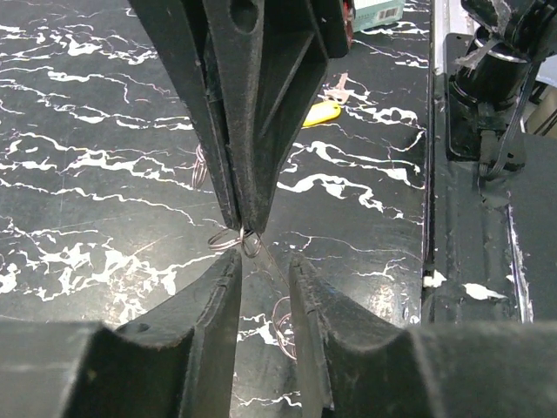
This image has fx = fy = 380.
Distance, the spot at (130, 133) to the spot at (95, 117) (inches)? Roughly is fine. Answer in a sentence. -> The 3D distance between the spot at (130, 133) and the spot at (95, 117) comes to 2 in.
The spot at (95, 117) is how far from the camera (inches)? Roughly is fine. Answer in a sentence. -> The depth of the spot at (95, 117) is 15 in.
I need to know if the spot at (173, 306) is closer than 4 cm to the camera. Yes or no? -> no
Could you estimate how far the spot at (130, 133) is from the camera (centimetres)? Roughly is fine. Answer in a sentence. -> The camera is separated from the spot at (130, 133) by 38 cm.
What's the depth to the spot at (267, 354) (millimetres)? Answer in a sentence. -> The distance from the camera to the spot at (267, 354) is 261 mm.
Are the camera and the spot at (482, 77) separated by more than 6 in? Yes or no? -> yes
